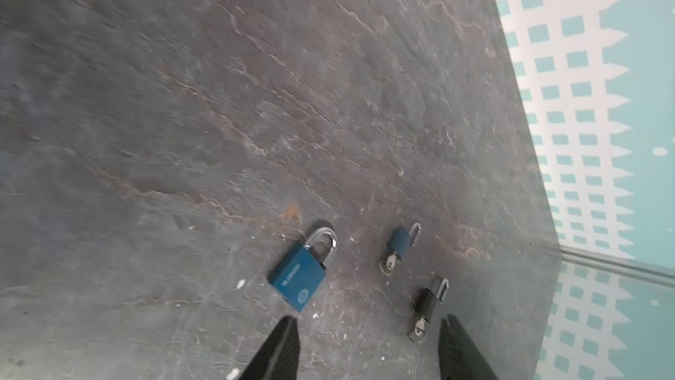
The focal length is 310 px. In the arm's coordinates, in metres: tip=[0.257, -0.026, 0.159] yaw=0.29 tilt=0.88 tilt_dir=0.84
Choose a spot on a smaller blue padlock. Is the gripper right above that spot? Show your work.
Smaller blue padlock: pixel (399, 246)
Going straight down, the gripper lands at: (193, 234)
Offset right in the image: about 0.197 m
Offset up in the image: about -0.051 m
Image right, in the arm's axes = (cos(yaw), sin(yaw)) = (cos(0.29), sin(0.29)) = (0.958, 0.286)
Image up, in the arm's axes = (-sin(yaw), cos(yaw)) = (-0.286, 0.958)
Move = offset right * image right + offset up * image up = 0.197 * (0.958, 0.286) + (-0.051) * (-0.286, 0.958) = (0.203, 0.007) m
Target = tip + move = (0.257, -0.026) + (0.203, 0.007) = (0.460, -0.019) m
Length of the move = sqrt(0.203^2 + 0.007^2) = 0.203 m
Lined up (within 0.02 m)? 0.203 >= 0.02, so no
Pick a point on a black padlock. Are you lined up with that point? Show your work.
Black padlock: pixel (429, 303)
Going straight down, the gripper lands at: (193, 234)
Offset right in the image: about 0.257 m
Offset up in the image: about -0.132 m
Image right, in the arm's axes = (cos(yaw), sin(yaw)) = (cos(0.29), sin(0.29)) = (0.958, 0.286)
Image up, in the arm's axes = (-sin(yaw), cos(yaw)) = (-0.286, 0.958)
Move = offset right * image right + offset up * image up = 0.257 * (0.958, 0.286) + (-0.132) * (-0.286, 0.958) = (0.284, -0.053) m
Target = tip + move = (0.257, -0.026) + (0.284, -0.053) = (0.541, -0.079) m
Length of the move = sqrt(0.284^2 + (-0.053)^2) = 0.289 m
Lined up (within 0.02 m)? 0.289 >= 0.02, so no
